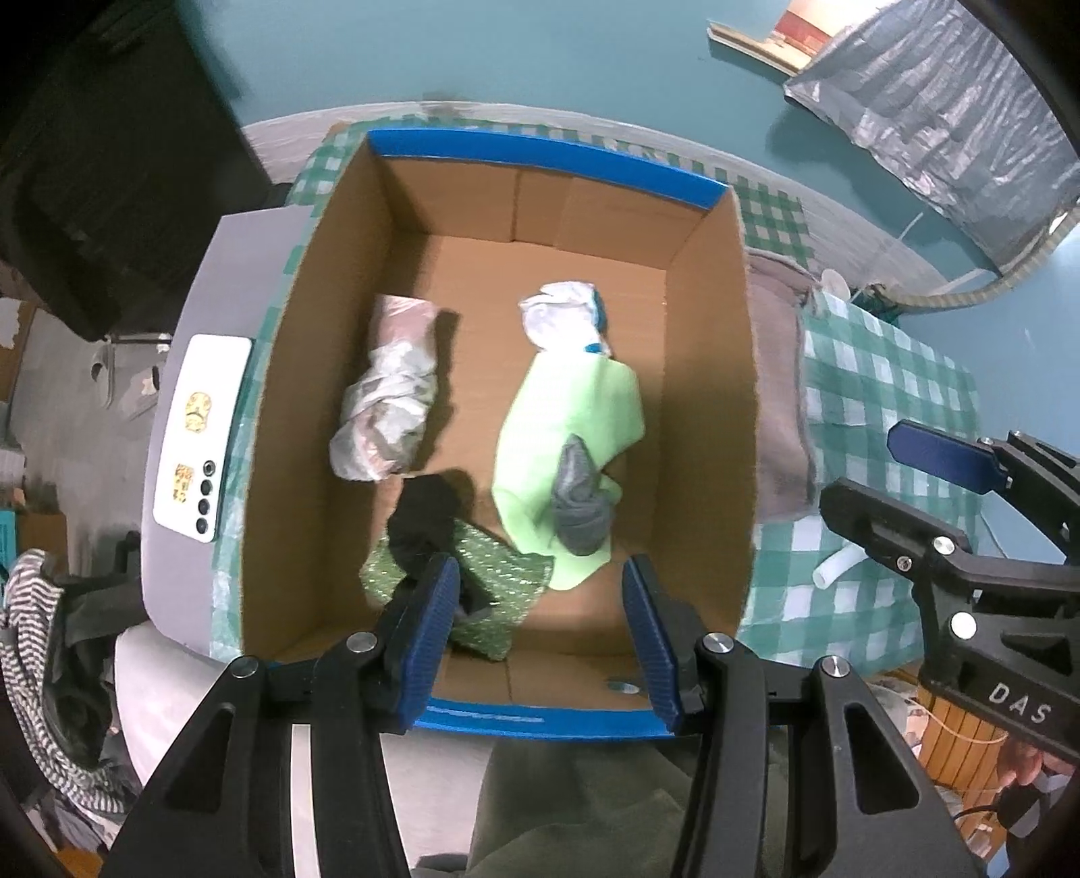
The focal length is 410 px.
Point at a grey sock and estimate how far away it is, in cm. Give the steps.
Location: (576, 500)
Edge pixels: (581, 439), (581, 556)
Apparent size = 556 − 439 = 117 px
Physical size ≈ 6.9 cm
Distance = focal length × physical size ÷ apparent size = 410 × 6.9 ÷ 117 = 24.2 cm
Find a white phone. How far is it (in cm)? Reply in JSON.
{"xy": [200, 431], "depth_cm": 24.3}
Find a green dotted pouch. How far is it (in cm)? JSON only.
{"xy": [501, 573], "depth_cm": 25.1}
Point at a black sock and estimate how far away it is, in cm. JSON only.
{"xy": [422, 514], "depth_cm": 22.4}
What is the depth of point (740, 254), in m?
0.189
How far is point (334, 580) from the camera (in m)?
0.248
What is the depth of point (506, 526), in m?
0.265
